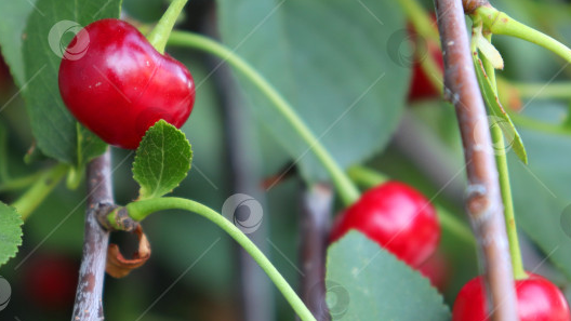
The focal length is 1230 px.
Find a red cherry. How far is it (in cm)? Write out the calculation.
Location: (122, 83)
Edge pixels: (64, 51), (187, 119)
Size in pixels = √((187 - 64)² + (119 - 51)²) = 141 px
True size ≈ 1.8 cm
Depth = focal length × true size / size in pixels = 1230 × 1.8 / 141 = 15.7 cm
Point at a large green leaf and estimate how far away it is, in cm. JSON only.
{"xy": [310, 30], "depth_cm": 23.4}
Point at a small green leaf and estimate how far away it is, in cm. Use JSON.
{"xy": [61, 19], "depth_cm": 16.6}
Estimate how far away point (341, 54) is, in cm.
23.3
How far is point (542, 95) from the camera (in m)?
0.254
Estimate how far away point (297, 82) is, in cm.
22.7
